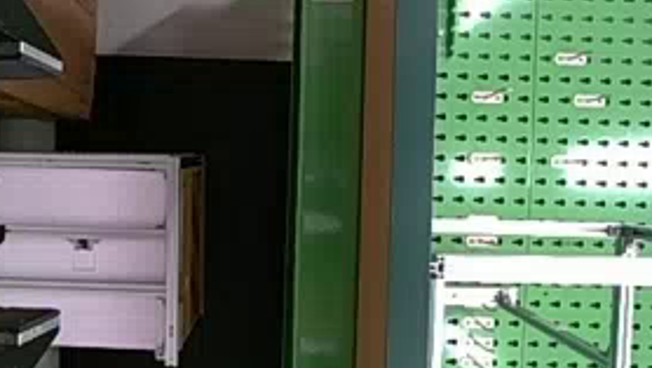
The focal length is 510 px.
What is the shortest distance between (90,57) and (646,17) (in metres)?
1.318

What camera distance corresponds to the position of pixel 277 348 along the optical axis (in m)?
1.258

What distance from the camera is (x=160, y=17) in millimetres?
1308

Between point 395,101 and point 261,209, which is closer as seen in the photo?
point 395,101

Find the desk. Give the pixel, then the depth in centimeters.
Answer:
(413, 141), 36.1 centimeters

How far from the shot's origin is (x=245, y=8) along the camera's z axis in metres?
1.328

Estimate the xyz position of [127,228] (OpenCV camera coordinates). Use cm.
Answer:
(-34.1, 7.6, 83.7)

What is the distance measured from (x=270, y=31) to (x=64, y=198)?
0.730m

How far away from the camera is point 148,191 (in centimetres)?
83.7

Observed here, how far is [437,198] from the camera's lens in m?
1.267

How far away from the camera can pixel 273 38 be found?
1334 mm

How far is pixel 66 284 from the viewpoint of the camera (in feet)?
2.723

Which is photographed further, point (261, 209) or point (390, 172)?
point (261, 209)

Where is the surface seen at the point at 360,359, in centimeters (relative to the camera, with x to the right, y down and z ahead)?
(3.0, 16.2, 46.9)

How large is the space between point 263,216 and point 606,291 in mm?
860

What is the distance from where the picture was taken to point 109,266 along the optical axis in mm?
839

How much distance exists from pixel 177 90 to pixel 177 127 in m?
0.093

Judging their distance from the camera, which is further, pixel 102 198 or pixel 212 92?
pixel 212 92
